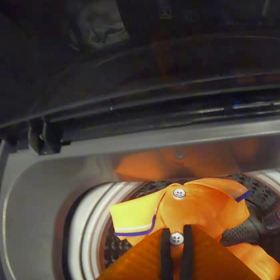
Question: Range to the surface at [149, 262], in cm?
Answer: Roughly 10.0 cm.

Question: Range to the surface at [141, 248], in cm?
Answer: Roughly 11.6 cm.

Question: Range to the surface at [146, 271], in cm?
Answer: Roughly 9.1 cm.

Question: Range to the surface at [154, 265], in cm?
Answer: Roughly 9.7 cm.

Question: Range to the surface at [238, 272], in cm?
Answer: Roughly 7.8 cm.

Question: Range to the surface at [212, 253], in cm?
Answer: Roughly 10.1 cm.

